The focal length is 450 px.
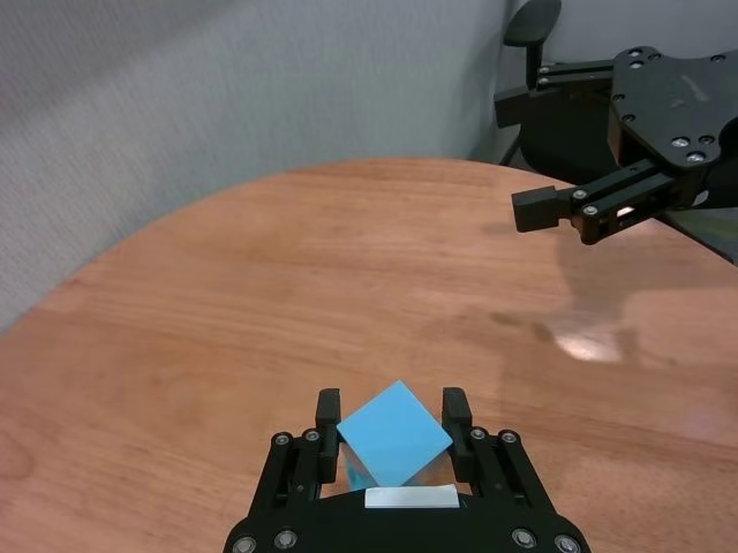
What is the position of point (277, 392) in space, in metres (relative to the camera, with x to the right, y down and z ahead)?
(-0.055, 0.071, 0.290)

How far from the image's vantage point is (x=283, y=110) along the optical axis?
553 millimetres

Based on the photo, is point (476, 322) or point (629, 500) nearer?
point (629, 500)

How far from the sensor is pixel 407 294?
0.327 metres

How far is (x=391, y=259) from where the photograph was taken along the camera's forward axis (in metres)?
0.350

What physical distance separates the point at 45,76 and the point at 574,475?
436mm

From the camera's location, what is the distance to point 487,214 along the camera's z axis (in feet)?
1.210

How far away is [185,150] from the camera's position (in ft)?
1.482

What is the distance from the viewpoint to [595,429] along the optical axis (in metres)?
0.248

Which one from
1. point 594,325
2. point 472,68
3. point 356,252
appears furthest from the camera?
point 472,68

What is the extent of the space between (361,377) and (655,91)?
21.5 cm

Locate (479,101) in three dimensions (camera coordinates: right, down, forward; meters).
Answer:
(0.298, -0.463, 1.162)

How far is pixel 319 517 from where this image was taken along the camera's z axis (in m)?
0.103

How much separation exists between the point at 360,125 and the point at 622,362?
0.557 meters

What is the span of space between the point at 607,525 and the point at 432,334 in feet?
0.455

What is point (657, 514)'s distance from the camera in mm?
218

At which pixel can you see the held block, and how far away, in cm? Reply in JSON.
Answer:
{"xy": [393, 434], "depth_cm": 15.5}
